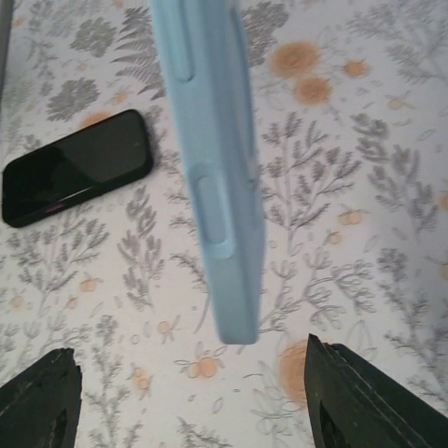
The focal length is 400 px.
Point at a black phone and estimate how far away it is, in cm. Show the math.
Pixel: (97, 159)
Edges: (2, 199), (148, 138)
Span in the image = √((148 - 2)² + (199 - 138)²) = 158 px
Physical span ≈ 15.1 cm
Depth = focal length × physical span / span in the image = 400 × 15.1 / 158 = 38.2 cm
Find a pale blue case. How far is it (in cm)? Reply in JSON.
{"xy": [199, 30], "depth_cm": 7.9}
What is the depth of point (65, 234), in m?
0.351
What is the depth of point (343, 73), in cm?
32.8
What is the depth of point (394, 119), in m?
0.296
